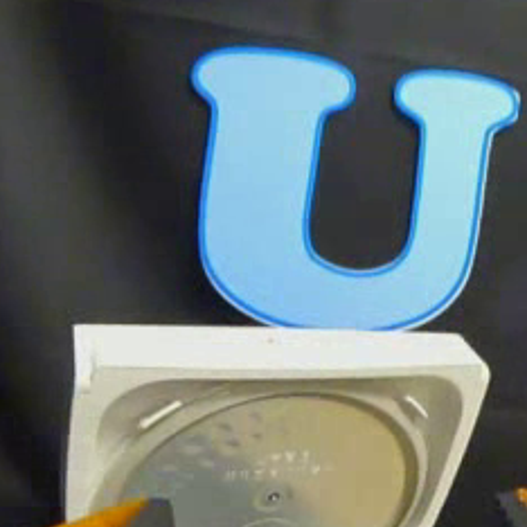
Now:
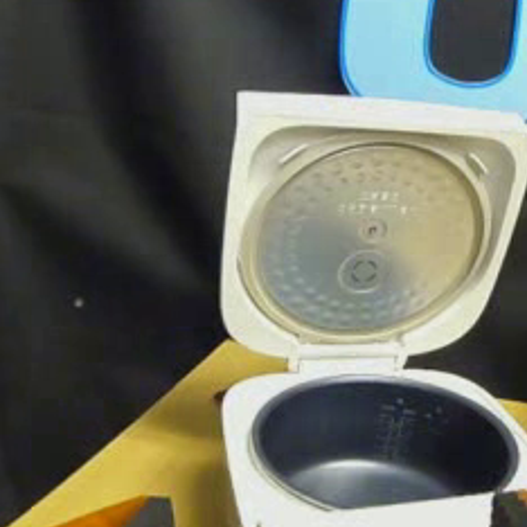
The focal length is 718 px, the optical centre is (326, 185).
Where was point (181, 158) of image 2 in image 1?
[2, 355]
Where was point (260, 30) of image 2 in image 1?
[99, 197]
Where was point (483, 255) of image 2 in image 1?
[415, 506]
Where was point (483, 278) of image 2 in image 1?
out of view
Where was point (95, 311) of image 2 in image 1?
out of view
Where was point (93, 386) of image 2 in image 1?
out of view
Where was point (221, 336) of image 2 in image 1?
out of view
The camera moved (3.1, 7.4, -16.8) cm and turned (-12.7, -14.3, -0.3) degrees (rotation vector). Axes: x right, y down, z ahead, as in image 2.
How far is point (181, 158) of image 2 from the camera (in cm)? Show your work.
Same point in image 1: (2, 355)
Lens distortion: too large to triangulate
Estimated depth ≈ 92.5 cm
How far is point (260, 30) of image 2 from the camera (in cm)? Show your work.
Same point in image 1: (99, 197)
Lens distortion: too large to triangulate
Estimated depth ≈ 87.5 cm
